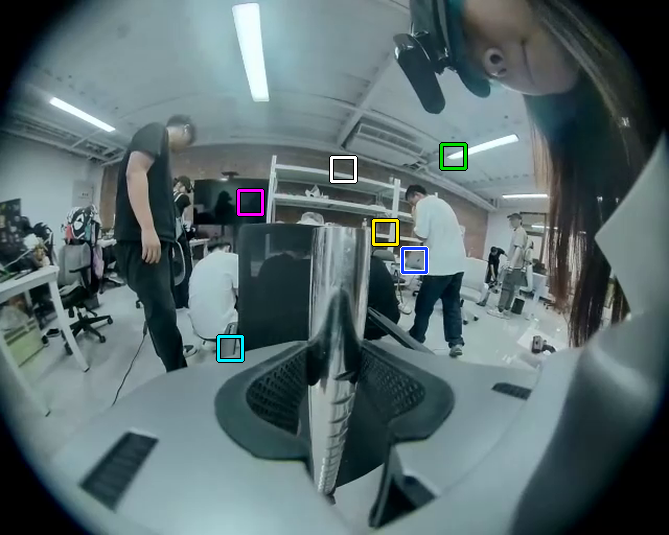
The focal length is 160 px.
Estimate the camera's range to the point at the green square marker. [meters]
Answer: 2.07
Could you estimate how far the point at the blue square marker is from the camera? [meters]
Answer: 1.66
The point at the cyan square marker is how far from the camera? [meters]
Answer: 0.35
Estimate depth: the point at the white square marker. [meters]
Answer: 2.86
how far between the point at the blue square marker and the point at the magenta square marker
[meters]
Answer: 2.42
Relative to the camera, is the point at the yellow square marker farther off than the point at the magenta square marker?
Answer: yes
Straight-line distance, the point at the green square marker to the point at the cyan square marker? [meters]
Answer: 3.65
